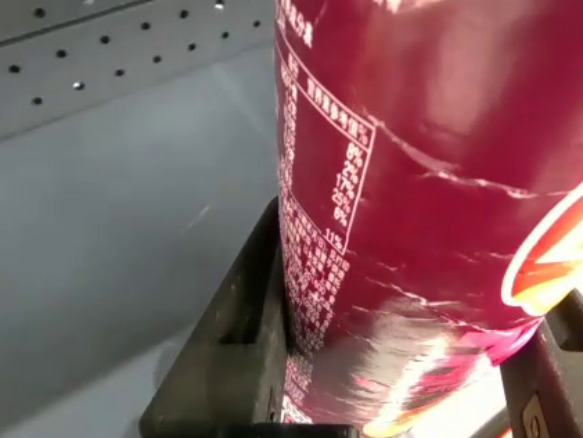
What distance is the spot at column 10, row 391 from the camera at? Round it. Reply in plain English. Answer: 0.22 m or so.
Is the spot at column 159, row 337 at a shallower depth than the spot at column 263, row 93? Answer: Yes
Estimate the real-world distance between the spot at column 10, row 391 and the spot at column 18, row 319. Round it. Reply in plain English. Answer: approx 0.03 m
